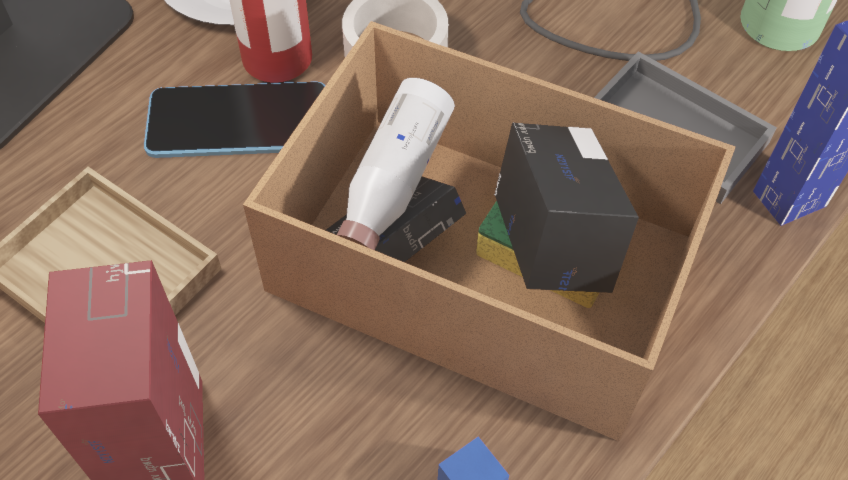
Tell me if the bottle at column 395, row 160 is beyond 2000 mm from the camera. no
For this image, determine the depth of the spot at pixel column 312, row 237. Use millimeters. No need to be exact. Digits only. 680
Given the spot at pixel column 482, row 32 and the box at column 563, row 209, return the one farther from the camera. spot at pixel column 482, row 32
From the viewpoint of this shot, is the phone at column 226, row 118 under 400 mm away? no
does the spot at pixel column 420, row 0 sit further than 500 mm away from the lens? yes
